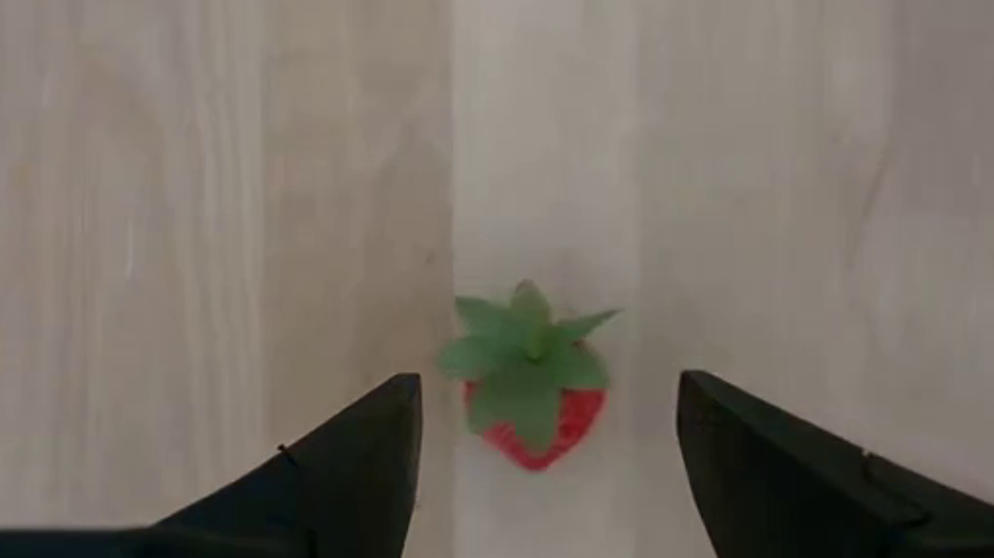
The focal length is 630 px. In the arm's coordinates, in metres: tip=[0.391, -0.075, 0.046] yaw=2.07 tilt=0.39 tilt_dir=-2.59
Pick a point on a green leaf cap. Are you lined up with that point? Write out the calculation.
Green leaf cap: at (528, 389)
Spot straight below the gripper: (537, 377)
Gap right in the image ≈ -0.001 m
Gap up in the image ≈ -0.003 m
Image right, in the arm's axes = (cos(yaw), sin(yaw)) = (cos(2.07), sin(2.07)) = (-0.479, 0.878)
Image up, in the arm's axes = (-sin(yaw), cos(yaw)) = (-0.878, -0.479)
Move = gap right × image right + gap up × image up = -0.001 × (-0.479, 0.878) + (-0.003) × (-0.878, -0.479) = (0.003, 0.001) m
Goal = tip + move = (0.391, -0.075) + (0.003, 0.001) = (0.394, -0.074) m
Distance to move = √(0.003² + 0.001²) = 0.003 m
Lined up (within 0.02 m)? 0.003 < 0.02, so yes
